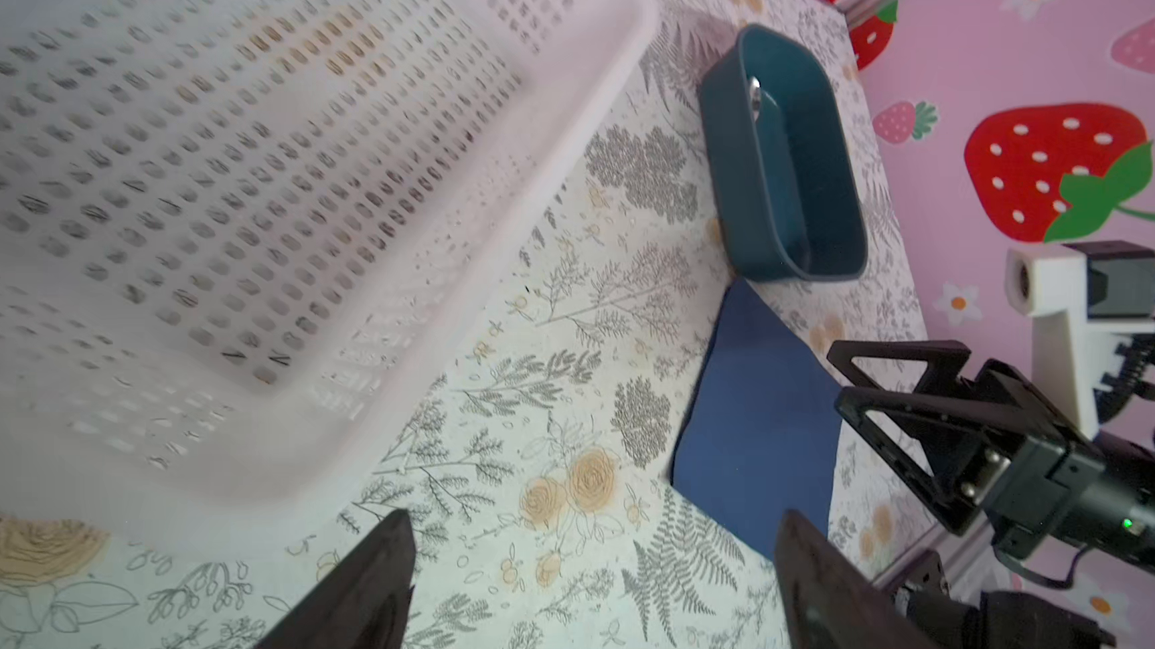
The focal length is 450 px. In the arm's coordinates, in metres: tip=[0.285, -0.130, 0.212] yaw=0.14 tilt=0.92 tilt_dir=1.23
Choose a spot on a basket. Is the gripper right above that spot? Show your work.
Basket: at (305, 60)
Spot straight below the gripper: (408, 474)
Gap right in the picture ≈ -0.087 m
Gap up in the picture ≈ 0.217 m
Picture right, in the arm's axes = (cos(yaw), sin(yaw)) = (cos(0.14), sin(0.14)) = (0.990, 0.140)
Picture up, in the arm's axes = (-sin(yaw), cos(yaw)) = (-0.140, 0.990)
Move = gap right × picture right + gap up × picture up = -0.087 × (0.990, 0.140) + 0.217 × (-0.140, 0.990) = (-0.117, 0.203) m
New position = tip + move = (0.285, -0.130) + (-0.117, 0.203) = (0.168, 0.073) m
Length of the move = √((-0.117)² + 0.203²) = 0.234 m
Lined up (within 0.02 m)? 0.234 ≥ 0.02, so no
